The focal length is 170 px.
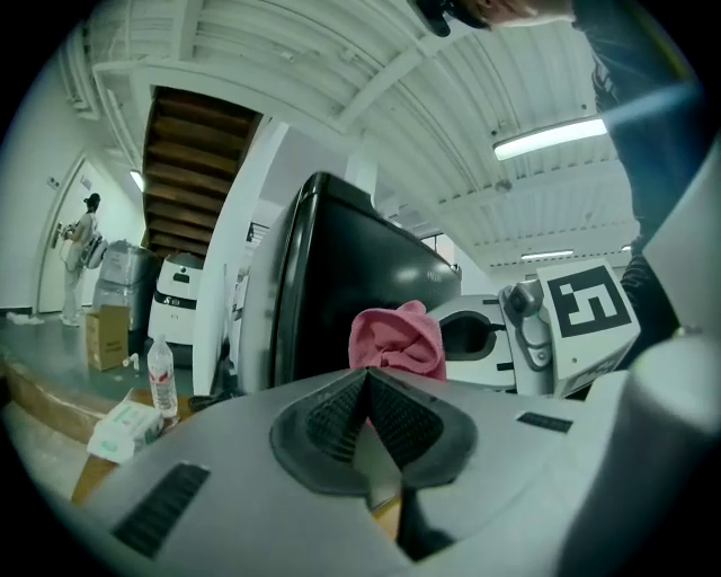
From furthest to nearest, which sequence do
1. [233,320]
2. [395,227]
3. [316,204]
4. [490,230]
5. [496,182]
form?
[490,230], [496,182], [233,320], [395,227], [316,204]

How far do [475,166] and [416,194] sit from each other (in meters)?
0.87

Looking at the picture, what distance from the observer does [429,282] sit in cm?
27.7

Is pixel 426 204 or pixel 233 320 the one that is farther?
pixel 426 204

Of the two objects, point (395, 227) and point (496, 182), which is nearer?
point (395, 227)

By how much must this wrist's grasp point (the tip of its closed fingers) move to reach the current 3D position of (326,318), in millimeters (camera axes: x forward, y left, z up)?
(34, 41, 24)

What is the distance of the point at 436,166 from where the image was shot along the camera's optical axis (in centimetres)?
182.2

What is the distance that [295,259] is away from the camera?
139 mm

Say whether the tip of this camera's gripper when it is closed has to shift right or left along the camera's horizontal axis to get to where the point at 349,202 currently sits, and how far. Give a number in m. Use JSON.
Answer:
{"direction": "left", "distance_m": 0.023}

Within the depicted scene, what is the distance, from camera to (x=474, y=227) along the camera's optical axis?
9.828ft

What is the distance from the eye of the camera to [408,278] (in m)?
0.23

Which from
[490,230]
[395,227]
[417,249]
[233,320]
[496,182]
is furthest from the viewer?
[490,230]

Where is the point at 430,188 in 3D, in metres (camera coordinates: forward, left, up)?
(2.255, -0.998, 1.435)

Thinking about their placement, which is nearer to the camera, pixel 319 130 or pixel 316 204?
pixel 316 204

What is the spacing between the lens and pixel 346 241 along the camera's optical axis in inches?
6.38

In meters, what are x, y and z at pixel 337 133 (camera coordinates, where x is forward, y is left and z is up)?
(1.310, 0.256, 1.455)

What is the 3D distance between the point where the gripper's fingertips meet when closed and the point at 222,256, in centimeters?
131.0

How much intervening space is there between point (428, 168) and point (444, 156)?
0.903 ft

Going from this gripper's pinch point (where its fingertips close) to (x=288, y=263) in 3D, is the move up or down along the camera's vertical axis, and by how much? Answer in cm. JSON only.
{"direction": "up", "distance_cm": 7.3}

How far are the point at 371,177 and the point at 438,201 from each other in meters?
1.56

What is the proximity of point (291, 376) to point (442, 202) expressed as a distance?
3083 mm

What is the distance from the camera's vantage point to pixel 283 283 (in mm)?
148

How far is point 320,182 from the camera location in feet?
0.48

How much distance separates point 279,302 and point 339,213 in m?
0.10

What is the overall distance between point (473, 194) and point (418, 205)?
2.864 feet

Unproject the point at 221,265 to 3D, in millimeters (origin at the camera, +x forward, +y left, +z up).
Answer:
(985, 997, 135)

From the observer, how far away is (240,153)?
1.36 m
